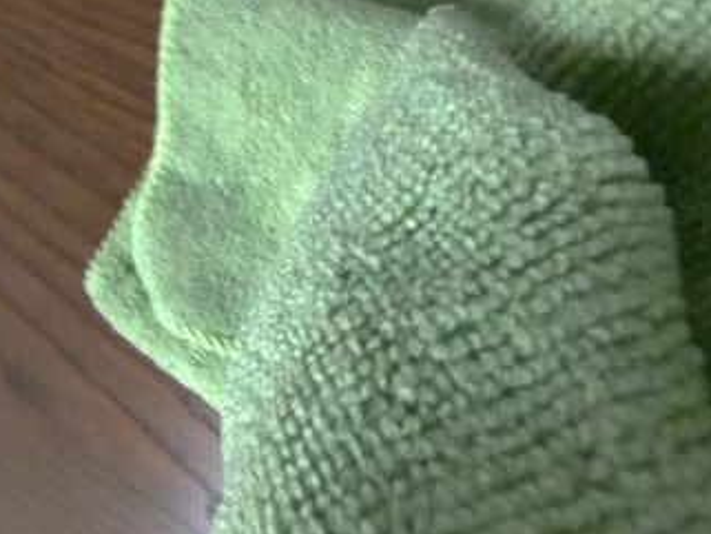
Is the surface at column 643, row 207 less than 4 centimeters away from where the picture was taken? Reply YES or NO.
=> NO
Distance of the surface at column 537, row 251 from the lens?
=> 6.4 centimeters
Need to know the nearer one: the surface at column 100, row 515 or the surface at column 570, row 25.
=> the surface at column 570, row 25
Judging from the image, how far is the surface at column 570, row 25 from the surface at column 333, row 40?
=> 7.5 centimeters
